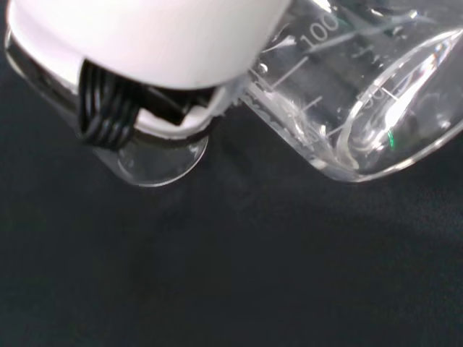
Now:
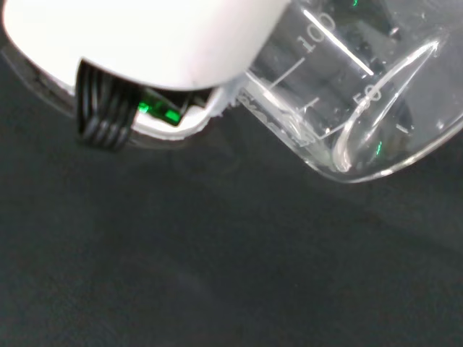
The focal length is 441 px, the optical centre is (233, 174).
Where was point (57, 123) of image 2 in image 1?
[82, 185]
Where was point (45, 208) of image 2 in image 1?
[73, 263]
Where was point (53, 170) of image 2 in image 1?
[80, 227]
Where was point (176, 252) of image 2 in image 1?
[198, 290]
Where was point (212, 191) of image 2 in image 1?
[228, 225]
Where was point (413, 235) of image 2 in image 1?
[453, 240]
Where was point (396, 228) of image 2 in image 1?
[432, 235]
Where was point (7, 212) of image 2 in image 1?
[40, 271]
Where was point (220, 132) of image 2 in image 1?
[231, 167]
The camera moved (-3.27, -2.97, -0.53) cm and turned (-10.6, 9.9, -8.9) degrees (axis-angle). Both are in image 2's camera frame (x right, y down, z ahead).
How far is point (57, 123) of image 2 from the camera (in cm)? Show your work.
In image 1: (82, 185)
Lens distortion: small
Corrected for the turn = (82, 185) rotated by (10.6, -9.9, 8.9) degrees = (-6, 68)
Disparity in x = -6 − 57 = -63 px
Pixels from centre = -6 − 233 = -239 px
Depth = (focal length × move right − pixels from centre × move ahead) / disparity = (441 × (-3.27) − (-239) × (-0.53)) / (-63) = (-1442.07 − 126.67) / (-63) = -1568.74 / (-63) = 24.9 cm
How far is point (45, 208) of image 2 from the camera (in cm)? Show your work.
In image 1: (73, 263)
Lens distortion: small
Corrected for the turn = (73, 263) rotated by (10.6, -9.9, 8.9) degrees = (-23, 151)
Disparity in x = -23 − 45 = -68 px
Pixels from centre = -23 − 233 = -256 px
Depth = (focal length × move right − pixels from centre × move ahead) / disparity = (441 × (-3.27) − (-256) × (-0.53)) / (-68) = (-1442.07 − 135.68) / (-68) = -1577.75 / (-68) = 23.2 cm
